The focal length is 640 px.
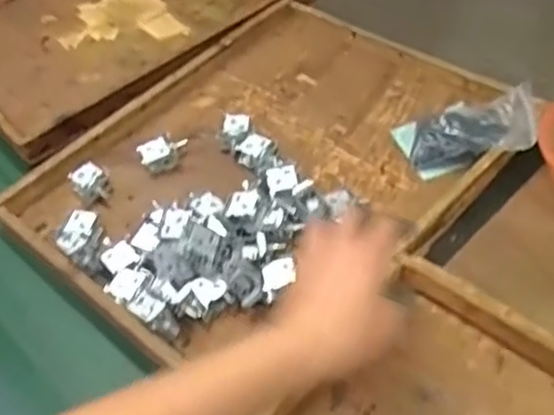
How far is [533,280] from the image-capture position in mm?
583

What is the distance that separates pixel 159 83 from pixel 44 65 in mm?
185

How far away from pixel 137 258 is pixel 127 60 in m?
0.336

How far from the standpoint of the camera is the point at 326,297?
1.425ft

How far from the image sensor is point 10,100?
0.845m

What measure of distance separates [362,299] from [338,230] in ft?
0.198

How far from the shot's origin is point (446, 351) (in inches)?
20.47

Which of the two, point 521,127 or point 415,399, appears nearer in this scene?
point 415,399

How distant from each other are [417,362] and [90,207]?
15.75 inches

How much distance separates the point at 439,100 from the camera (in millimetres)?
769

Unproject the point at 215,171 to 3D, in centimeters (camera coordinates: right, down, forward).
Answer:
(-7.1, -4.2, 74.6)

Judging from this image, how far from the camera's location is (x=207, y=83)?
81.9 cm

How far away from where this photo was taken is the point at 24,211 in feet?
2.357

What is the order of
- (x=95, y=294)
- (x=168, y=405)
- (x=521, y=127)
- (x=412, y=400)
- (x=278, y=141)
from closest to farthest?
1. (x=168, y=405)
2. (x=412, y=400)
3. (x=95, y=294)
4. (x=521, y=127)
5. (x=278, y=141)

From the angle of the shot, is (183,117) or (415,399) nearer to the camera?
(415,399)

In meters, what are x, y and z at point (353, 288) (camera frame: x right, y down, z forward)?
(0.052, 0.056, 0.440)

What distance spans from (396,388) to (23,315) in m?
0.459

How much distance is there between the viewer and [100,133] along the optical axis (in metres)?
0.769

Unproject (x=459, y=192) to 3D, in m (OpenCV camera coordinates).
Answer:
(0.183, -0.015, 0.647)

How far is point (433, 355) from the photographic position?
51.9 centimetres

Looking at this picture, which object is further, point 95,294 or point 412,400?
point 95,294

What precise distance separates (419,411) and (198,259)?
0.808 ft

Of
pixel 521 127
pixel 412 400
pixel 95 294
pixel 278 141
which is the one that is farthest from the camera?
pixel 278 141
